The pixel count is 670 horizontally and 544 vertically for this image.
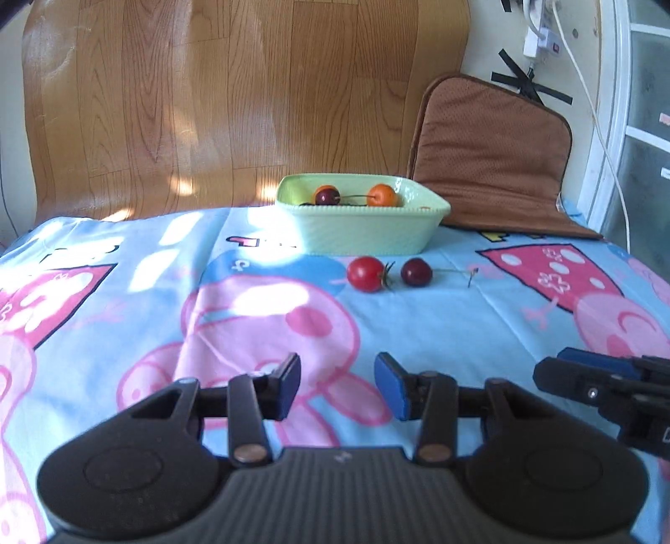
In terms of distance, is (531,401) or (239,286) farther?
(239,286)

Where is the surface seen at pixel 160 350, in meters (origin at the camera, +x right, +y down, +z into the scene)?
(-0.121, 0.042, 0.180)

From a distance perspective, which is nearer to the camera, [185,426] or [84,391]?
[185,426]

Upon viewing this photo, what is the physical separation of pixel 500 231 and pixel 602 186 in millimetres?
434

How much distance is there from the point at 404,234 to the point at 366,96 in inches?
10.40

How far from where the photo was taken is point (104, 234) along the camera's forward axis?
1.111 ft

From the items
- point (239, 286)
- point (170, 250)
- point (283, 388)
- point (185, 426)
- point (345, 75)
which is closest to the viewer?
point (185, 426)

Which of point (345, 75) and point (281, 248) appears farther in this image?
point (345, 75)

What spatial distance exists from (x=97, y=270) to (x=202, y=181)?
0.236 metres

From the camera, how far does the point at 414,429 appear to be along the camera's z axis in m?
0.148

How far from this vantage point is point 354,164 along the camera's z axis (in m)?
0.476

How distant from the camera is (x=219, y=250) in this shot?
0.300m

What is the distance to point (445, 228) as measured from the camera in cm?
39.0

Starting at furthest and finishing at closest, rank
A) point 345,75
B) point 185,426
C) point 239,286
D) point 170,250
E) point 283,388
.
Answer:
point 345,75 > point 170,250 > point 239,286 > point 283,388 > point 185,426

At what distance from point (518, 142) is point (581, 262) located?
0.879 feet

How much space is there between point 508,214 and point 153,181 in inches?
22.89

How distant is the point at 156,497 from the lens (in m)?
0.040

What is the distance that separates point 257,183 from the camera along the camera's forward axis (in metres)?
0.458

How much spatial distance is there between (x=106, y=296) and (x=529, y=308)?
1.241 ft

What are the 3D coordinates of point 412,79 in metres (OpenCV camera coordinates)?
(0.108, -0.321, 0.395)

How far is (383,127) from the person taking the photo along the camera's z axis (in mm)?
447

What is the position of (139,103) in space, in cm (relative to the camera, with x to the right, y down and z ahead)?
(-31.0, -28.2, 33.9)

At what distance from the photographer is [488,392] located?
87 mm
